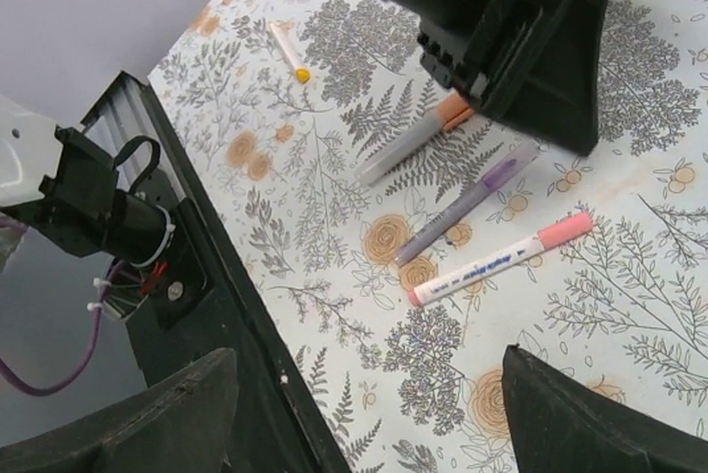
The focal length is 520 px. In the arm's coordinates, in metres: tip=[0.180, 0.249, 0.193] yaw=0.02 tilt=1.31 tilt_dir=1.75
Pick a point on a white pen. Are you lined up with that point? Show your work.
White pen: pixel (569, 228)
Where the gripper would land if lowered straight down: (536, 434)
Offset right in the image ≈ 0.036 m
Offset up in the image ≈ 0.113 m
Image right, in the arm's axes = (cos(yaw), sin(yaw)) = (cos(0.02), sin(0.02)) = (1.000, 0.020)
Image up, in the arm's axes = (-sin(yaw), cos(yaw)) = (-0.020, 1.000)
Move = offset right × image right + offset up × image up = 0.036 × (1.000, 0.020) + 0.113 × (-0.020, 1.000) = (0.034, 0.114) m
New position = tip + move = (0.180, 0.249) + (0.034, 0.114) = (0.214, 0.363) m
Distance to move = √(0.034² + 0.114²) = 0.119 m
Lined up (within 0.02 m)? 0.119 ≥ 0.02, so no
